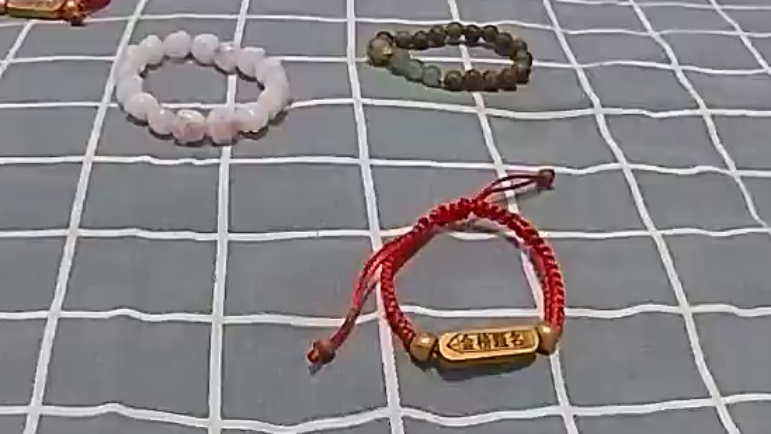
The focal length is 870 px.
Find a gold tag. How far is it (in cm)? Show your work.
Pixel: (466, 344)
Edges: (437, 350), (538, 341)
Size in pixels = sqrt((538 - 437)^2 + (350 - 341)^2) = 101 px
Real size ≈ 2.9 cm
Depth = focal length * real size / size in pixels = 870 * 2.9 / 101 = 25.0 cm
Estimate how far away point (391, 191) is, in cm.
29.8
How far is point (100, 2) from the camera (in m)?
0.389
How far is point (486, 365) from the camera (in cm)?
24.2
